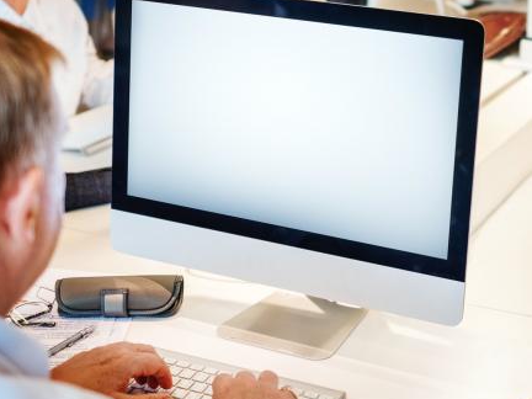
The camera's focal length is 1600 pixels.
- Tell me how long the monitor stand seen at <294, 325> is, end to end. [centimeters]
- In the real world, the longest dimension of the monitor stand seen at <294, 325> is about 18.5 cm.
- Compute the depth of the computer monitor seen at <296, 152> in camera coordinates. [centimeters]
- The distance from the camera to the computer monitor seen at <296, 152> is 196.7 cm.
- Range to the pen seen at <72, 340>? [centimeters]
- Along the camera's viewing axis, the pen seen at <72, 340> is 202.8 cm out.
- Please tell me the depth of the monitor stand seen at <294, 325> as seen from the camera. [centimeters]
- Measured from the camera, the monitor stand seen at <294, 325> is 207.8 cm away.
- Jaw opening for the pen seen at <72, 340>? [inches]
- To fit around the pen seen at <72, 340>, the fingers should spread 0.4 in.
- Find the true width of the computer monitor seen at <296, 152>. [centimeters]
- In reality, the computer monitor seen at <296, 152> is 49.1 cm wide.
